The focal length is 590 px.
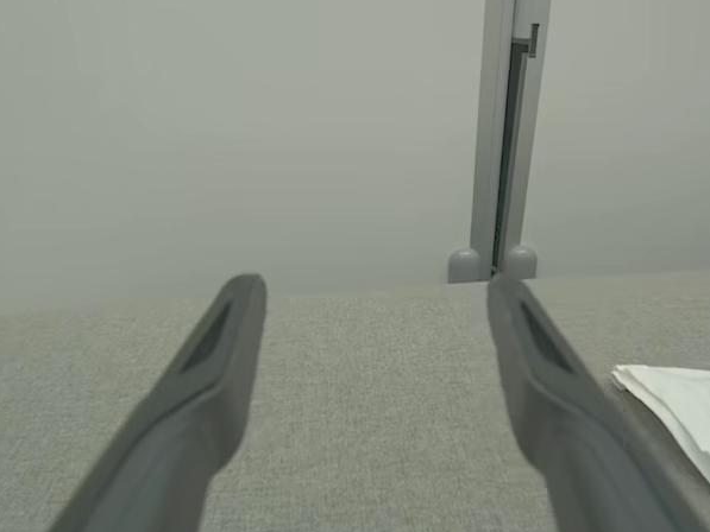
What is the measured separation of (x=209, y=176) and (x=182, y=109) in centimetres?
7.7

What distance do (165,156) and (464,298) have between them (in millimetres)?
410

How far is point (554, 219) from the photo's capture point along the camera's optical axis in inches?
27.10

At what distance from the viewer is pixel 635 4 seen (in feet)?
1.86

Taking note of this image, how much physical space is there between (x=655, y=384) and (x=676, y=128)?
47.8 centimetres

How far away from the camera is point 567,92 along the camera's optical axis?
0.61m

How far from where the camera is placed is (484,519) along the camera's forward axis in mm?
225

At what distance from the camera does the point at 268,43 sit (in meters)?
0.59

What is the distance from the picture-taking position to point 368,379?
309mm

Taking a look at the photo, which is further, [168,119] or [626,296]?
[168,119]

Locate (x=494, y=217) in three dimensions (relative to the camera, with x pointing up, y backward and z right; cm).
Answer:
(5.7, -69.0, 16.8)

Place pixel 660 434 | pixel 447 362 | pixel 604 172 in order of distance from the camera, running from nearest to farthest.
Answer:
pixel 660 434 → pixel 447 362 → pixel 604 172

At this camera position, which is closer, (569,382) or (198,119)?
(569,382)

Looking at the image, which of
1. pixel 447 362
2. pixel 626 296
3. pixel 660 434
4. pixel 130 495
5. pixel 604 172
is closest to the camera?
pixel 130 495

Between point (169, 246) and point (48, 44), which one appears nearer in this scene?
point (48, 44)

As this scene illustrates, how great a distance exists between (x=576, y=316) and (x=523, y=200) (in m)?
0.34

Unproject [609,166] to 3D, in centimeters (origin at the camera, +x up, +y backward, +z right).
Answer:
(11.5, -65.5, 29.6)

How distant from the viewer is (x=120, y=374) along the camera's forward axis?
1.096 ft

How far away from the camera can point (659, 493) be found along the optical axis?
0.06 m

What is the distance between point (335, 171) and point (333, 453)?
1.443ft

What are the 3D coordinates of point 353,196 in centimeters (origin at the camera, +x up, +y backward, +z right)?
(8.0, -67.3, 0.0)

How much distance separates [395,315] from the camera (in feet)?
1.21

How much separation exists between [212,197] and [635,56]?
1.607 ft
